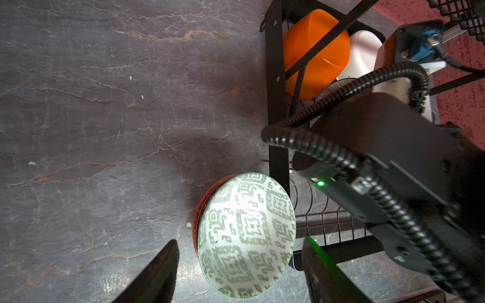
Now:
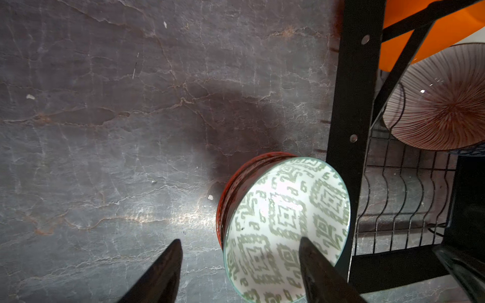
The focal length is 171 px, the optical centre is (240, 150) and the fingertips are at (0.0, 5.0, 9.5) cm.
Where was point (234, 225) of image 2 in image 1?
[208, 239]
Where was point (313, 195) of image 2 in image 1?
[268, 203]
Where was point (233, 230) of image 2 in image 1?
[207, 242]
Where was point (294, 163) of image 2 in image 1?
[245, 179]
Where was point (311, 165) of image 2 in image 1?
[256, 178]
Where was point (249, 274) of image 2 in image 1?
[224, 276]
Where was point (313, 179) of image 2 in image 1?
[264, 190]
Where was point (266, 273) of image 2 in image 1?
[239, 275]
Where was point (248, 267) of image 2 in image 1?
[223, 272]
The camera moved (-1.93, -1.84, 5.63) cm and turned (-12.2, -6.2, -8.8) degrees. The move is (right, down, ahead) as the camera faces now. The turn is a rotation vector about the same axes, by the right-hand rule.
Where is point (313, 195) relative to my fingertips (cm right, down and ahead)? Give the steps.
Match in image 1: (268, 203)
Lens distortion: small
With the camera's turn undone = (268, 203) rotated by (12.2, 6.2, 8.8) degrees = (280, 171)
Shift in x = 280 - 313 = -33 px
Pixels from centre = 280 - 240 = 40 px
Depth = (focal length * move right - pixels from centre * move ahead) / shift = (171 * (-1.93) - 40 * 5.63) / (-33) = (-330.03 - 225.2) / (-33) = -555.23 / (-33) = 16.8 cm
Right of the camera ≈ 7.2 cm
Down from the camera ≈ 4.1 cm
From the fingertips = (right, down, depth) - fingertips = (7.2, 4.1, 16.8) - (0.0, 5.0, 9.5) = (7.2, -0.9, 7.3) cm
Would the fingertips close on that exact spot? no
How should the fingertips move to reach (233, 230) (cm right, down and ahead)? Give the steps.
Match in image 1: (207, 242)
Lens distortion: small
With the camera's turn undone = (207, 242) rotated by (12.2, 6.2, 8.8) degrees = (218, 194)
Shift in y = 194 - 230 = -36 px
Pixels from centre = 194 - 150 = 44 px
Depth = (focal length * move down - pixels from centre * move ahead) / shift = (171 * (-1.84) - 44 * 5.63) / (-36) = (-314.64 - 247.72) / (-36) = -562.36 / (-36) = 15.6 cm
Right of the camera ≈ -0.7 cm
Down from the camera ≈ 6.9 cm
From the fingertips = (right, down, depth) - fingertips = (-0.7, 6.9, 15.6) - (0.0, 5.0, 9.5) = (-0.7, 1.9, 6.1) cm
Would the fingertips close on that exact spot? no
